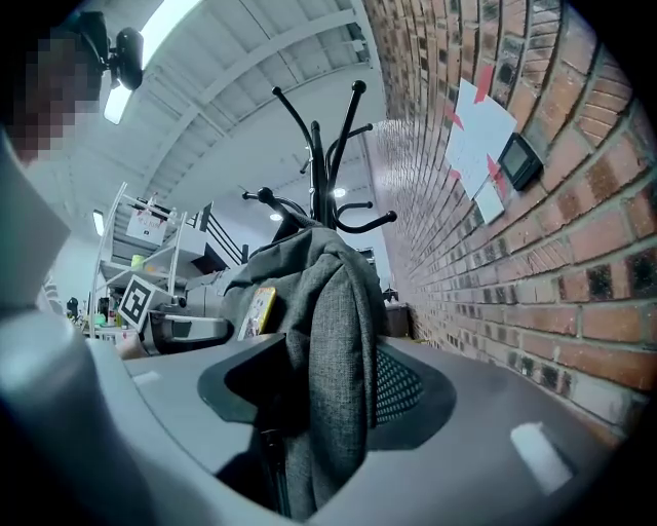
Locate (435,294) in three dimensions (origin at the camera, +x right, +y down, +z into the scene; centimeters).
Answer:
(71.2, 22.0, 90.7)

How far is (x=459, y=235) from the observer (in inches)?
19.96

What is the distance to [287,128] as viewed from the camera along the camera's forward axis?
3.259 ft

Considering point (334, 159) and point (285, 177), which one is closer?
point (334, 159)

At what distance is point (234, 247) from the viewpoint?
4.35m

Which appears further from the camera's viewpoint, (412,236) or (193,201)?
(193,201)

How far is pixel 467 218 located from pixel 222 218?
5251 mm

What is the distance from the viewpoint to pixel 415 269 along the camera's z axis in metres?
1.43

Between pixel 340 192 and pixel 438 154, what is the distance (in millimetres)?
5524

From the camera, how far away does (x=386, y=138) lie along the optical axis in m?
1.20

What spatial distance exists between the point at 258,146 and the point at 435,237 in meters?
1.53

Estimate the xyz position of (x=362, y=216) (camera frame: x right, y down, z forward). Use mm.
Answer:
(1315, -1752, 5819)

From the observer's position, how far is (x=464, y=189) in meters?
0.39

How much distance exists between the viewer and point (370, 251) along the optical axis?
5332 mm

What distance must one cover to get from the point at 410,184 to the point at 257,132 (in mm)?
1273

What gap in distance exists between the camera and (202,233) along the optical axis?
320.8cm

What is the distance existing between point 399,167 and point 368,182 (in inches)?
198.66

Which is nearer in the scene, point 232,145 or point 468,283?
point 468,283

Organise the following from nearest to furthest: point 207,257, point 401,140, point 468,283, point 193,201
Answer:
point 468,283 → point 401,140 → point 193,201 → point 207,257

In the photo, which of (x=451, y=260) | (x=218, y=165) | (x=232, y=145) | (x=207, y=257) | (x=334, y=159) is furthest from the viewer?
(x=207, y=257)

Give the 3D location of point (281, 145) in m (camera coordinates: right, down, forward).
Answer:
(-0.403, -0.993, 1.120)

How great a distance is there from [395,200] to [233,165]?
1816 mm

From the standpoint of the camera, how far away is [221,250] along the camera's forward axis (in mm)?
3849
